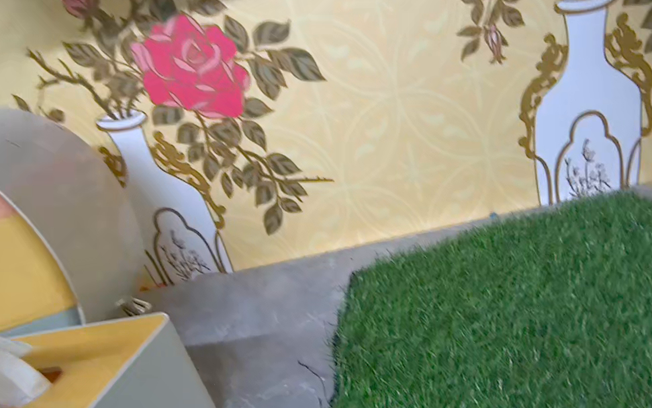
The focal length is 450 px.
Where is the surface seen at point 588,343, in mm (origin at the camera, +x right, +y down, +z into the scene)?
(183, 90, 281)

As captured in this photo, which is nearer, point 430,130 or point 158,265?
point 430,130

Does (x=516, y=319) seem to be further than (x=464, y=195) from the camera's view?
No

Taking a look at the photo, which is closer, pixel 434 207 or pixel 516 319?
pixel 516 319

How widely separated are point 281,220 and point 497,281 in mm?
323

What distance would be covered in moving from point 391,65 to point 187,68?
235 millimetres

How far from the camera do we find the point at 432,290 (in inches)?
16.16

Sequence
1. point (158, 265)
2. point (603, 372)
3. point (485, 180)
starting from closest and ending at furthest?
1. point (603, 372)
2. point (485, 180)
3. point (158, 265)

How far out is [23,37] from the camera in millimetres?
608

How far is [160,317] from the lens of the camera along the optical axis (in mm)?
355

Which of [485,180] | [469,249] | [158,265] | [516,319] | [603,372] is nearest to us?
[603,372]

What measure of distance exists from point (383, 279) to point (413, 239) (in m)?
0.113

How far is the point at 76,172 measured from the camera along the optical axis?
19.69 inches

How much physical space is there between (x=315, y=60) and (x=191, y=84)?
0.150 m

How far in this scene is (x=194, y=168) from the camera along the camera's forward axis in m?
0.623

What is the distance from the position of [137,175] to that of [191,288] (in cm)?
15.0

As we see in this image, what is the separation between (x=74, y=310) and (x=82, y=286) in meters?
0.021

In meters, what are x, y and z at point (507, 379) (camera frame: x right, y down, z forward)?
(0.125, 0.112, 0.284)

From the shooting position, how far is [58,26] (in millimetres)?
594

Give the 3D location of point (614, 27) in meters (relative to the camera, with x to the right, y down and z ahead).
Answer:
(0.314, -0.179, 0.467)

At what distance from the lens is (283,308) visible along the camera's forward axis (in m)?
0.499

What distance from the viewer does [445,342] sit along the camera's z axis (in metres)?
0.337

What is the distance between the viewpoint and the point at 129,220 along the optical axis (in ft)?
1.844
